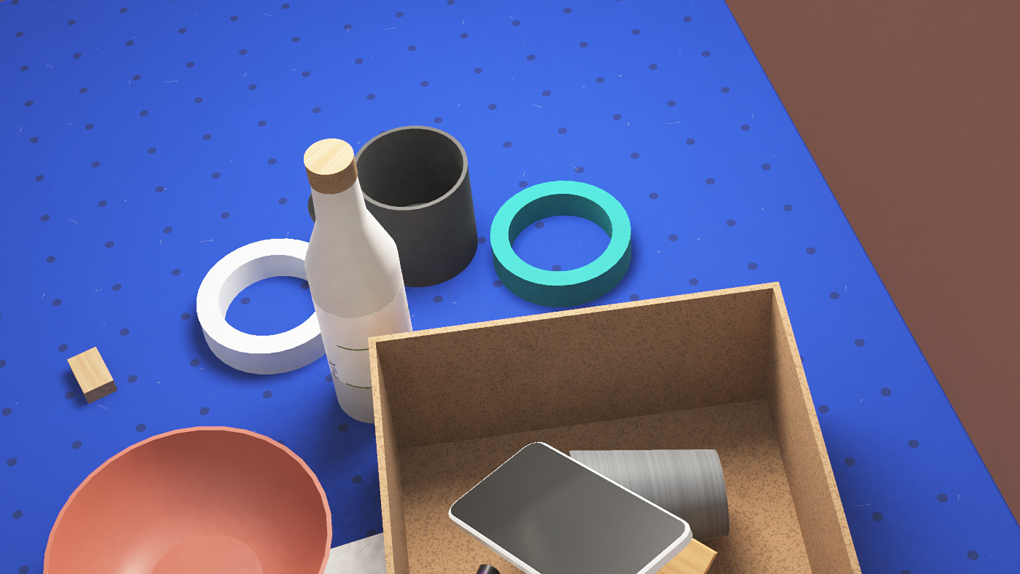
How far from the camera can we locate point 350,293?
1.088 m

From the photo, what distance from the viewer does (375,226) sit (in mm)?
1084

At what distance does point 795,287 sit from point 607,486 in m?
0.291

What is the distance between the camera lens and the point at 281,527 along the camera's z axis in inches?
44.39

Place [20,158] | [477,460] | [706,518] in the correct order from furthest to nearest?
[20,158], [477,460], [706,518]

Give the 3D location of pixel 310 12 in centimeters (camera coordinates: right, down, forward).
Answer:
(-17.0, -23.4, 147.7)

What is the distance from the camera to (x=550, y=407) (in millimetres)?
1158

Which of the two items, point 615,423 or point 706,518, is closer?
point 706,518

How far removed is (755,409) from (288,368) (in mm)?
327

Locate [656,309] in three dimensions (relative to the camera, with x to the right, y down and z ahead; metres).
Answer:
(0.092, 0.014, 1.093)

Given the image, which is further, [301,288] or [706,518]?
[301,288]

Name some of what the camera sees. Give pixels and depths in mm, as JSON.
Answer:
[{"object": "phone", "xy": [567, 519], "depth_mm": 1011}]

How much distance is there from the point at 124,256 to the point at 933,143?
1.600m

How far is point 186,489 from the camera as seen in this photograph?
45.10 inches

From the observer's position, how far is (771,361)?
113.6 centimetres

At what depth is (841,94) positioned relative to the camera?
2685 millimetres

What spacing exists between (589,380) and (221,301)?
28.9 cm

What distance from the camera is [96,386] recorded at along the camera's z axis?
121.7 centimetres
